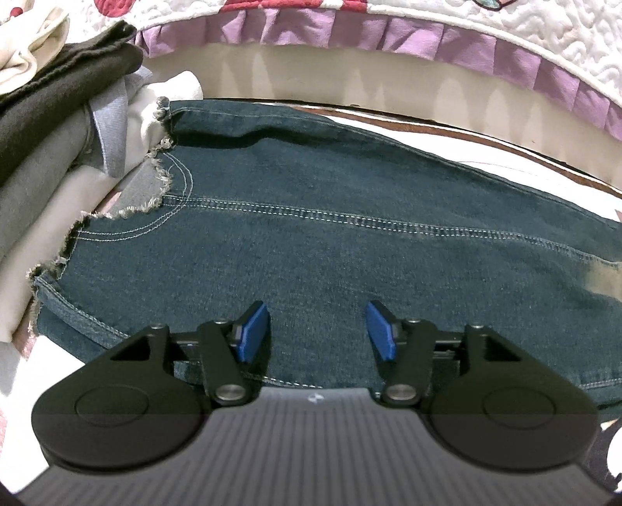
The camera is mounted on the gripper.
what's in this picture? A gripper with two blue-tipped fingers is in front of a cut-off piece of dark denim laid flat, with folded fabrics to the left and a quilted, ruffled cloth along the top.
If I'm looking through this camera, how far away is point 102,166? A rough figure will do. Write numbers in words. twenty-two centimetres
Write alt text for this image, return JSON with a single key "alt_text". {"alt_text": "Black and grey gripper with blue fingertips over a frayed piece of dark blue denim, with folded cloths and a purple-ruffled quilt nearby"}
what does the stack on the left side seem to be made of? Folded fabric
